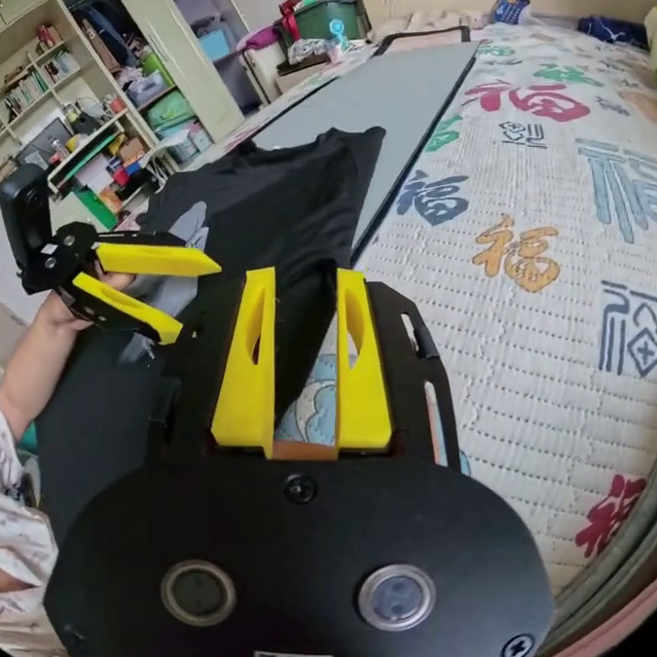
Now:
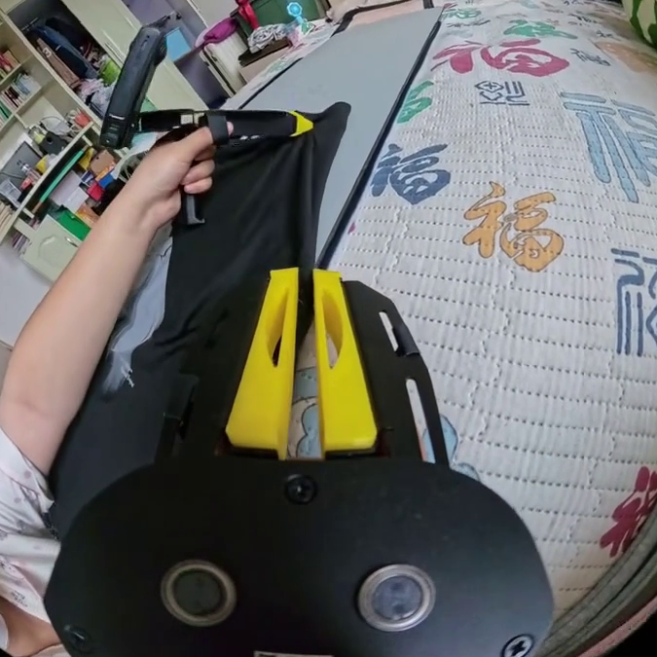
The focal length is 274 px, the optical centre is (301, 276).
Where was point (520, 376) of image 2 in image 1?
[510, 377]
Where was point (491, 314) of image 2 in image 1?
[489, 324]
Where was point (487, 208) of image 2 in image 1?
[496, 235]
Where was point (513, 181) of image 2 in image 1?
[522, 214]
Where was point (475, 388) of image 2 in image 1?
[470, 384]
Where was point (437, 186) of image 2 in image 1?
[455, 211]
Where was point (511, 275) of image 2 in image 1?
[510, 293]
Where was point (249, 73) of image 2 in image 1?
[286, 84]
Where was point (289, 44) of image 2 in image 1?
[328, 60]
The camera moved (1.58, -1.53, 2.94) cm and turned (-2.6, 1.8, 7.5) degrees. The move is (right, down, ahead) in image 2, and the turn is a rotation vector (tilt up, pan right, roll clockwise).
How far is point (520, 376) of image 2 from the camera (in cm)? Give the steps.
Same point in image 1: (510, 377)
Lens distortion: too large to triangulate
Estimated depth ≈ 12.3 cm
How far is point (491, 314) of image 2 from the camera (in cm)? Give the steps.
Same point in image 1: (489, 324)
Lens distortion: too large to triangulate
Estimated depth ≈ 15.0 cm
